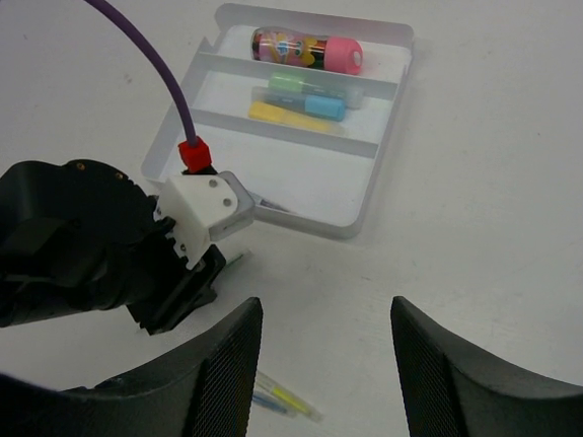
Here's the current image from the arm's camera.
Question: Which way is the tray located at (333, 180) from the fingertips, left or right, and how far (centimeters)? Use a full sentence.
Answer: The horizontal offset in the image from the tool tip to the tray located at (333, 180) is 0.4 centimeters right.

Question: What direction, left or right, puts the gripper in line with the pink tube located at (302, 49)? Use a full sentence.
Answer: The lateral correction needed for the pink tube located at (302, 49) is to the left.

Question: Going 73 centimeters along the direction the fingers point: short of the pink tube located at (302, 49) still? Answer yes or no.
Answer: No

Question: Checking: how far is the tray located at (333, 180) from my camera right now (centimeters)? Use a full sentence.
Answer: The camera sees the tray located at (333, 180) at a depth of 45.3 centimeters.

